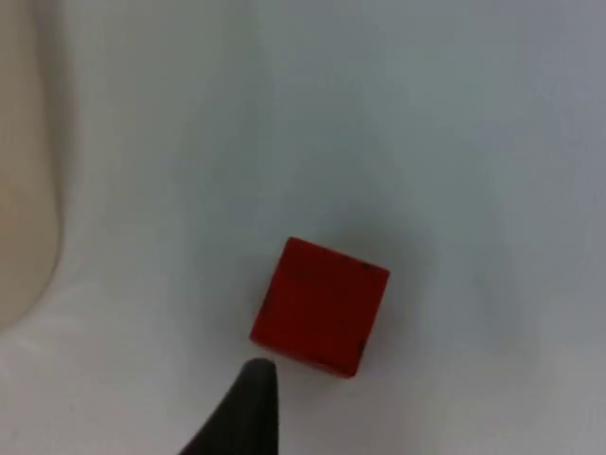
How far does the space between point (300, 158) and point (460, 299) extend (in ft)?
0.383

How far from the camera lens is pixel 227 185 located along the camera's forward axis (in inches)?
12.72

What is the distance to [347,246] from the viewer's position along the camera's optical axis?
312mm

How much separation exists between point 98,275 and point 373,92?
0.186m

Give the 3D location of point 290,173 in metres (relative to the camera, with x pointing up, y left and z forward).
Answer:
(0.040, 0.007, 0.325)

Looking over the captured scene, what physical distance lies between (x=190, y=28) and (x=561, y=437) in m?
0.306

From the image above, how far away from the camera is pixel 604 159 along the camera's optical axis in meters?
0.327

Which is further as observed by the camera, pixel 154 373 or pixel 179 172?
pixel 179 172

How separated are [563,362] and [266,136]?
0.651ft

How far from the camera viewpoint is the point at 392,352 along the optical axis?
29.5 centimetres

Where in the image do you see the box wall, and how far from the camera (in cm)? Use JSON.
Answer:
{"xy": [24, 189], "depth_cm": 27.7}

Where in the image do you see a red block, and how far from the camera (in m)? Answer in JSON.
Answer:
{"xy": [320, 305], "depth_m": 0.254}

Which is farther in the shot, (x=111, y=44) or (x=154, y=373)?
(x=111, y=44)

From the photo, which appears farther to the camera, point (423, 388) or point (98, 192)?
point (98, 192)

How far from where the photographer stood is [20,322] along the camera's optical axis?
0.983 feet

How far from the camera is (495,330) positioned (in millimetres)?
298

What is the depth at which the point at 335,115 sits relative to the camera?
0.336m

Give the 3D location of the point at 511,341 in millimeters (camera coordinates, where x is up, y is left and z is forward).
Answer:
(-50, -107, 297)

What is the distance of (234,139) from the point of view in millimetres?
332
